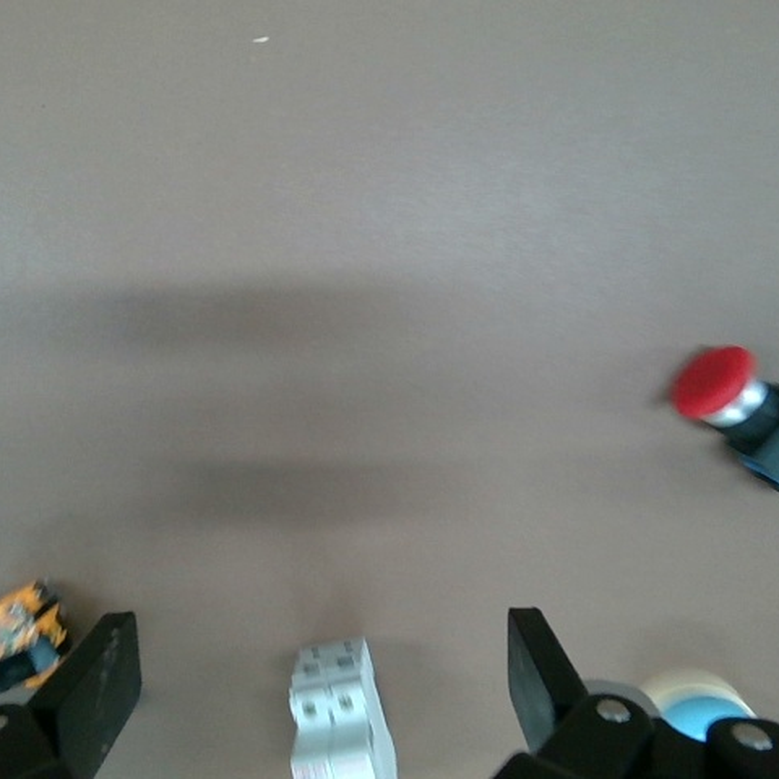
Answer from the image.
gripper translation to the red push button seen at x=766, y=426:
18.5cm to the right / 3.3cm up / 10.7cm forward.
